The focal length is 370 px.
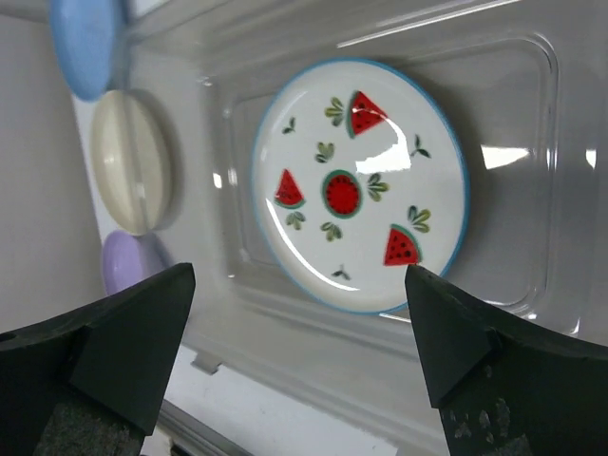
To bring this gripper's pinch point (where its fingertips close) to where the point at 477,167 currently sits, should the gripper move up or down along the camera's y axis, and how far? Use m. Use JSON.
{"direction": "up", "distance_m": 0.059}

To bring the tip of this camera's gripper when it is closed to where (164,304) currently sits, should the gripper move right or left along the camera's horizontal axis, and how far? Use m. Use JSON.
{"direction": "left", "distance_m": 0.043}

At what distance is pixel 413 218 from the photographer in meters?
0.28

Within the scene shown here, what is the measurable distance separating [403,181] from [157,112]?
0.35m

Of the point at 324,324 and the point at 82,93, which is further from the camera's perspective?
the point at 82,93

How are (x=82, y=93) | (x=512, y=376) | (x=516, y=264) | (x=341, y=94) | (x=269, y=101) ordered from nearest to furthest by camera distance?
(x=512, y=376)
(x=516, y=264)
(x=341, y=94)
(x=269, y=101)
(x=82, y=93)

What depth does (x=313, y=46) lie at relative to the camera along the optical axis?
314mm

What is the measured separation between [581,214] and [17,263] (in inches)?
31.17

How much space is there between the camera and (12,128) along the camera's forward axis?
621 millimetres

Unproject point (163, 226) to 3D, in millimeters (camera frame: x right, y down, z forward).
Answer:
(-210, 2, 526)

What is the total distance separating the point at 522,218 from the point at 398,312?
0.411 ft

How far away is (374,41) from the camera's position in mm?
280

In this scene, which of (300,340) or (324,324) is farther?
(300,340)

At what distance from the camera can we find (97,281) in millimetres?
733

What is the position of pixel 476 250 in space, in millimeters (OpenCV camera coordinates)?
(118, 18, 267)

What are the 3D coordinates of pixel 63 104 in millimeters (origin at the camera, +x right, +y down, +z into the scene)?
(-456, -220, 674)

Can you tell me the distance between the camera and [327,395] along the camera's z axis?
39.0cm

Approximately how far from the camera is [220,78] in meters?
0.39

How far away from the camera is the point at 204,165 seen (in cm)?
43.8

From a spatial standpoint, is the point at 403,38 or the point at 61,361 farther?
the point at 403,38

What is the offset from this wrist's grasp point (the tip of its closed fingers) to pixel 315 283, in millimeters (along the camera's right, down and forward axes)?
(9, 34, 193)

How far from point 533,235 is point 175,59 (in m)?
0.41

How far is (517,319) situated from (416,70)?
0.22m

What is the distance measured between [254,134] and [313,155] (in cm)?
8.8

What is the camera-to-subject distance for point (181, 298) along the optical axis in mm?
137

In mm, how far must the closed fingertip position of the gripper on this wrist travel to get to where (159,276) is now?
52

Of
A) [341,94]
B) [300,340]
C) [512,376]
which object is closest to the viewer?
[512,376]
